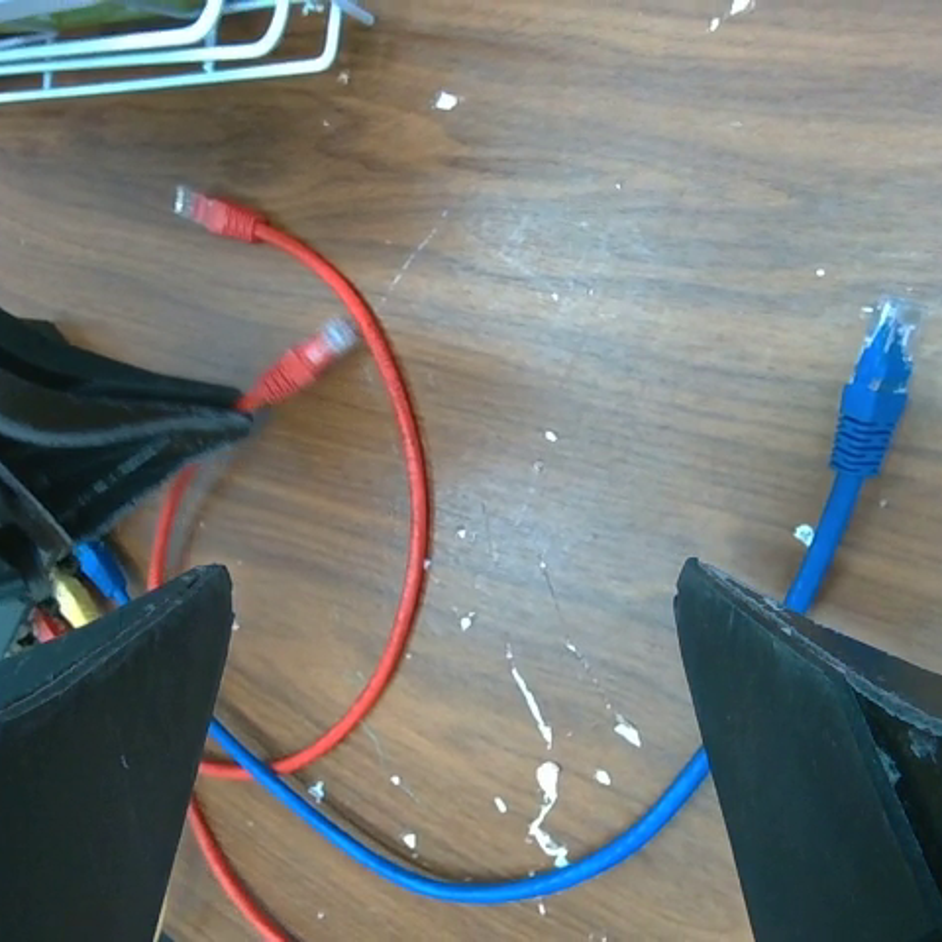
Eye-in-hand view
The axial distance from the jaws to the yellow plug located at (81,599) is 11.1 centimeters.
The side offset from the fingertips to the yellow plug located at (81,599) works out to 18.0 centimeters left.
